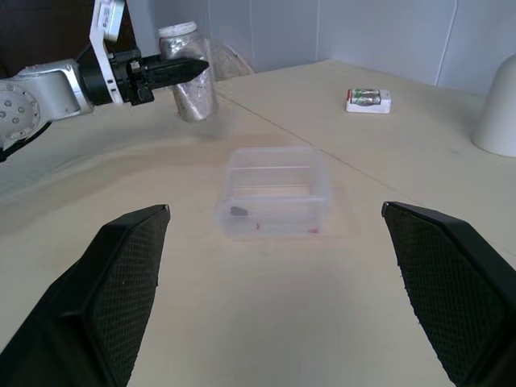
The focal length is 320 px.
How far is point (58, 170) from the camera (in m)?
0.43
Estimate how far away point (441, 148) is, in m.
0.43
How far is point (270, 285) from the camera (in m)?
0.25
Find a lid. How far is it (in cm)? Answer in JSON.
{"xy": [178, 30], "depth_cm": 35.3}
